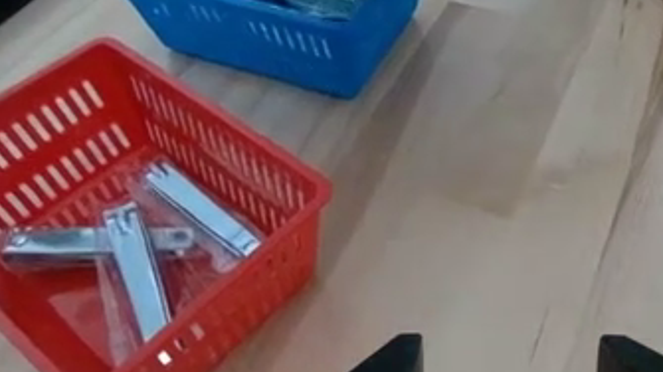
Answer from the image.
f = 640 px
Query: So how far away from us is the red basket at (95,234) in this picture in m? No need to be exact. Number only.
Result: 0.30
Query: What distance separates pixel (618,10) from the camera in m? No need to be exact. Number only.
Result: 0.39
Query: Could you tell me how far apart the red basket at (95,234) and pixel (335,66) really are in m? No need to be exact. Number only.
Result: 0.14
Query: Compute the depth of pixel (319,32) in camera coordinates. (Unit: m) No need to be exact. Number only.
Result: 0.33
